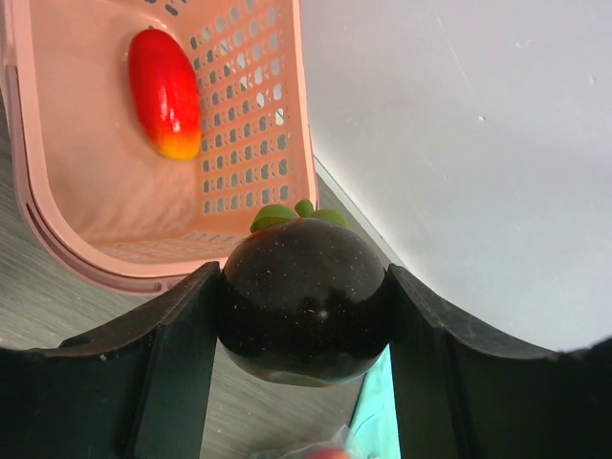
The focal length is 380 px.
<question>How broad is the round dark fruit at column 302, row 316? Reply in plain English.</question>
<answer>The physical width of the round dark fruit at column 302, row 316 comes out to 58 mm.</answer>
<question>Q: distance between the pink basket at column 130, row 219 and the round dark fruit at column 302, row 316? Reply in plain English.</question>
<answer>The distance of the pink basket at column 130, row 219 from the round dark fruit at column 302, row 316 is about 307 mm.</answer>
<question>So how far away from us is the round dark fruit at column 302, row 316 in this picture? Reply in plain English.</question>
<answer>Looking through the camera, the round dark fruit at column 302, row 316 is about 109 mm away.</answer>
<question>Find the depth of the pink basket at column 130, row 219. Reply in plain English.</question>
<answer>The pink basket at column 130, row 219 has a depth from the camera of 363 mm.</answer>
